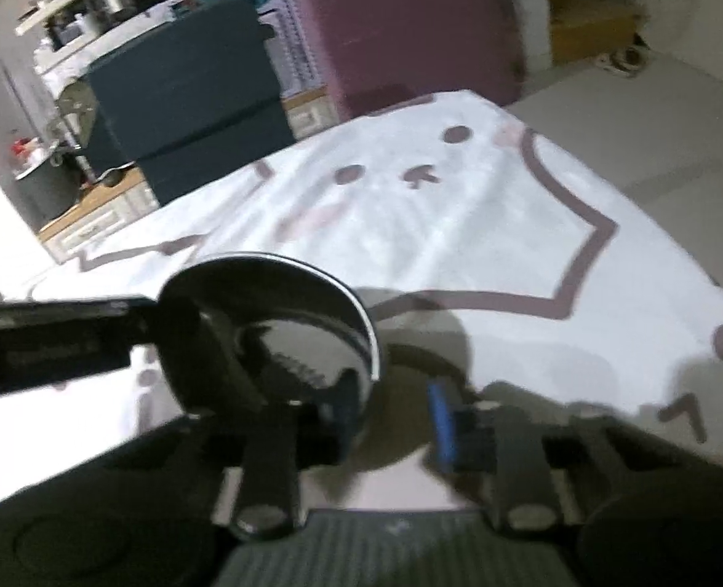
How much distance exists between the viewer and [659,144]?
138.9 centimetres

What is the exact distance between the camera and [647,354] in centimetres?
17.5

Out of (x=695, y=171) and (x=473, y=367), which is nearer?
(x=473, y=367)

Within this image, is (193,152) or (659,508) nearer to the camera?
(659,508)

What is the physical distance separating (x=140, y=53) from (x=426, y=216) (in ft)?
2.598

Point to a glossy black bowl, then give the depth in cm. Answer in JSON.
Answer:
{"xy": [274, 288], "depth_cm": 19.5}

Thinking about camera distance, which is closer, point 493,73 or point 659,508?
point 659,508

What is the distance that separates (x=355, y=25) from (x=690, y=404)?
1.578 m

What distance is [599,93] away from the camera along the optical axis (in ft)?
5.597

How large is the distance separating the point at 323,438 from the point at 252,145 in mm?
974

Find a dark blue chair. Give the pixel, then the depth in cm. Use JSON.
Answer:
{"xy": [187, 98], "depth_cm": 84.4}

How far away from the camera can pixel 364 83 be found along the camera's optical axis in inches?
60.12

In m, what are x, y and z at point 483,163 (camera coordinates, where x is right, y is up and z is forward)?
(0.084, 0.090, 0.299)

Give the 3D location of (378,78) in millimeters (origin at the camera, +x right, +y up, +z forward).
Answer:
(51, 779, 1536)

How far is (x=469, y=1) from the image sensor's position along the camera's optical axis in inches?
57.77

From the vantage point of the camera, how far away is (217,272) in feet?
0.626

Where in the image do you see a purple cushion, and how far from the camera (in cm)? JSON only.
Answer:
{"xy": [415, 24], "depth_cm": 145.5}

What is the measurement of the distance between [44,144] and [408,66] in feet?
5.321

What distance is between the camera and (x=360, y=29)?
4.588ft

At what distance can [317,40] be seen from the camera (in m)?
1.401
